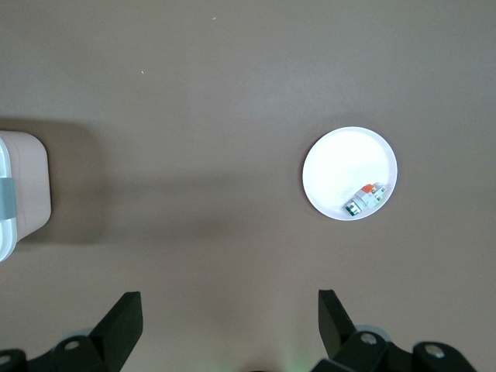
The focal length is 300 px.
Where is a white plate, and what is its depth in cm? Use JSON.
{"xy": [352, 156], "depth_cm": 59.0}
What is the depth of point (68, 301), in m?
0.658
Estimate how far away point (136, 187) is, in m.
0.609
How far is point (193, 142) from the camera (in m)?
0.591
